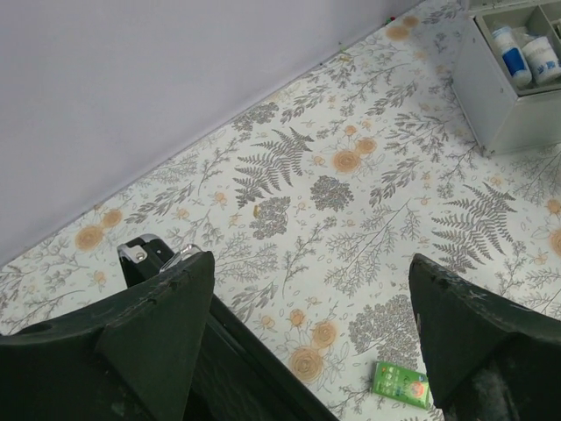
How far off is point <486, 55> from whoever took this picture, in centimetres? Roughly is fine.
Estimated at 47 cm.

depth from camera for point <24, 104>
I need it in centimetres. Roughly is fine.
The depth is 44 cm.

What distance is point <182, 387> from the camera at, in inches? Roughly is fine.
It's roughly 5 in from the lens.

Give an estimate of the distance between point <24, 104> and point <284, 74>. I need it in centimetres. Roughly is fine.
It's about 37 cm.

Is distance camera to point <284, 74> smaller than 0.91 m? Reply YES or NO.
YES

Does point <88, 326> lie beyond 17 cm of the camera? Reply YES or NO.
NO

